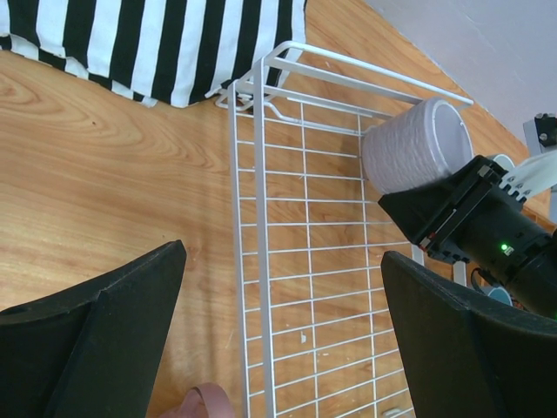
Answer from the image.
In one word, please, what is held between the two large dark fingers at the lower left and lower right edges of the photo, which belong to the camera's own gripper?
Nothing
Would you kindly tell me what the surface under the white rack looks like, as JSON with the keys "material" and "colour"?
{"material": "wood", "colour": "light brown"}
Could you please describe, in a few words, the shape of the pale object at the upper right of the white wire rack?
A rounded cylinder
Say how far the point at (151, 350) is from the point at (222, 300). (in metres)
0.239m
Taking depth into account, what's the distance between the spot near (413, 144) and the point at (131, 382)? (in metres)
0.312m
